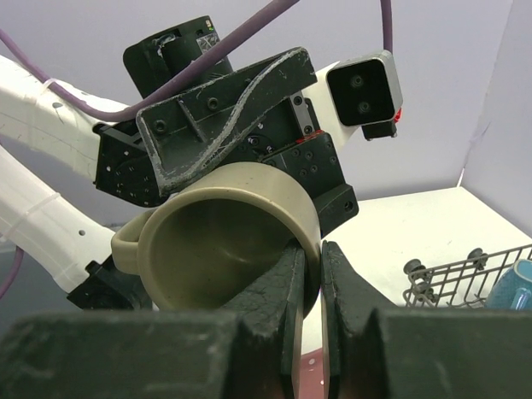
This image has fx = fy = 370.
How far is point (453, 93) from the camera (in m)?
0.830
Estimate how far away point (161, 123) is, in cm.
17.4
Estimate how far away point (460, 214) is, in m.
0.852
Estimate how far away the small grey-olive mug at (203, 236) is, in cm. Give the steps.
Physical size ≈ 8.1 cm
Edges: (111, 245), (318, 227)
Size in pixels = √((318 − 111)² + (245 − 227)²) = 208 px
Distance = focal length × physical size / size in pixels = 370 × 8.1 / 208 = 14.4 cm
